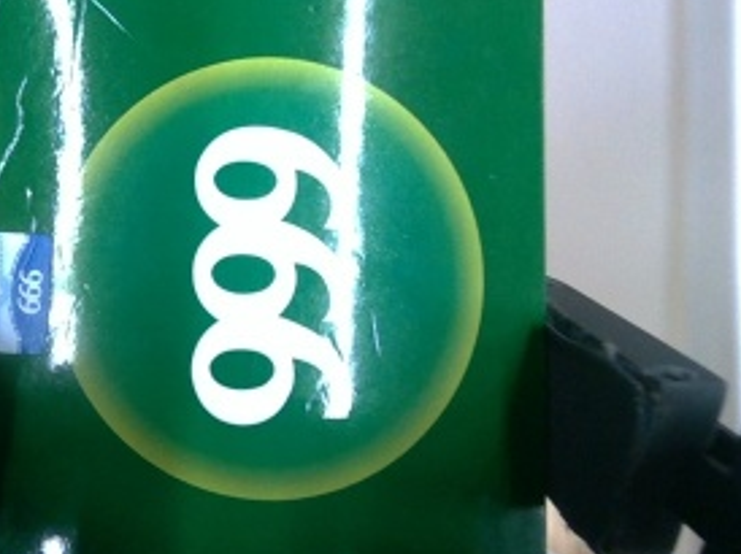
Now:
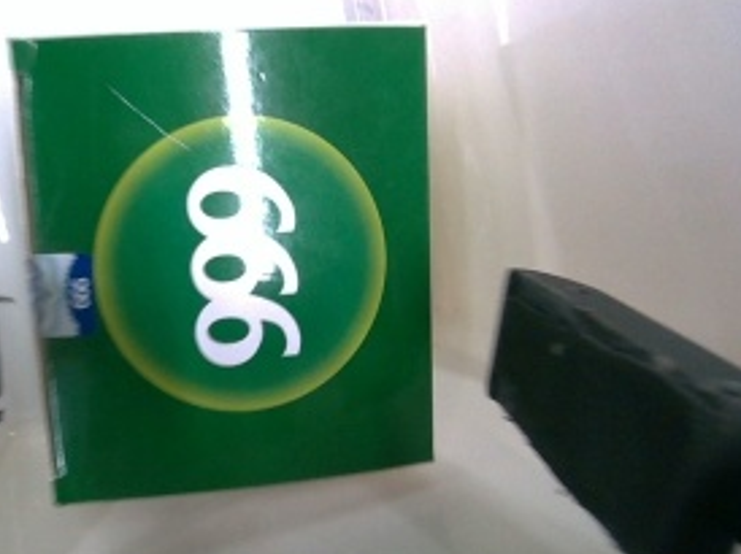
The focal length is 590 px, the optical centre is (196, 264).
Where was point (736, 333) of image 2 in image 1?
out of view
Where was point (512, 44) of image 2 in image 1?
out of view
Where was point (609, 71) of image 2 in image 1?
out of view
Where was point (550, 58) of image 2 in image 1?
out of view
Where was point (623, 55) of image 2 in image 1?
out of view
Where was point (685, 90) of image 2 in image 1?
out of view
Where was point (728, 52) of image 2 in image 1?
out of view
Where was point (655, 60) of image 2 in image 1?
out of view
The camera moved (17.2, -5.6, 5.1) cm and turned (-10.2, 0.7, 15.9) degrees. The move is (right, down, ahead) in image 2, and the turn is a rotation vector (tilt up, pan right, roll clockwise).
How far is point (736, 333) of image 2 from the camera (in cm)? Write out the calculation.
Match in image 1: out of view, so can't triangulate
Estimated depth: about 21.0 cm
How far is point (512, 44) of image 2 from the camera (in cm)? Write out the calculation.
Match in image 1: out of view, so can't triangulate
Estimated depth: about 19.2 cm
